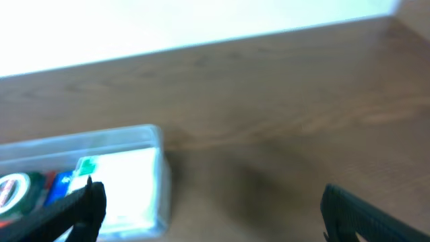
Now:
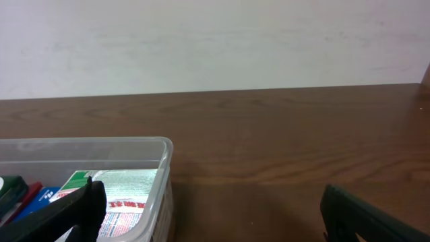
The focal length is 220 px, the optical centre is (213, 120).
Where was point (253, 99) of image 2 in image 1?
[229, 51]
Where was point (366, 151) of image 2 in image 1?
[330, 100]
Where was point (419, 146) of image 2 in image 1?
[374, 91]
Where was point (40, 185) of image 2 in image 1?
[54, 173]
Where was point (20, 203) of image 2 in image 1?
[45, 190]
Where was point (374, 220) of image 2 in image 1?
on the gripper
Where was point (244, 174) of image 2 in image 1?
[226, 136]
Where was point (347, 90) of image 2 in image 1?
[321, 31]
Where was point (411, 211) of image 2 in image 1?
[354, 152]
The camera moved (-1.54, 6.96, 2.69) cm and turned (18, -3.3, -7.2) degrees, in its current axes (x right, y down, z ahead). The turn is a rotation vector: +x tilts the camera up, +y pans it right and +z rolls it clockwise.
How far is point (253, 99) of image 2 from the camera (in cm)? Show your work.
Same point in image 1: (229, 51)
Lens distortion: small
With the camera's turn undone = (229, 51) rotated by (-18, 3.3, 7.2) degrees = (245, 125)
Parallax in y = 125 − 99 = 26 px
Pixels from centre = 125 − 120 = 5 px
Depth = (focal length × move down − pixels from centre × move ahead) / parallax = (220 × 6.96 − 5 × 2.69) / 26 = (1531.2 − 13.45) / 26 = 1517.75 / 26 = 58.4 cm
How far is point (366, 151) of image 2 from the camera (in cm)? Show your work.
Same point in image 1: (330, 100)
Lens distortion: small
With the camera's turn undone = (330, 100) rotated by (-18, 3.3, 7.2) degrees = (348, 187)
Parallax in y = 187 − 151 = 36 px
Pixels from centre = 187 − 120 = 67 px
Depth = (focal length × move down − pixels from centre × move ahead) / parallax = (220 × 6.96 − 67 × 2.69) / 36 = (1531.2 − 180.23) / 36 = 1350.97 / 36 = 37.5 cm
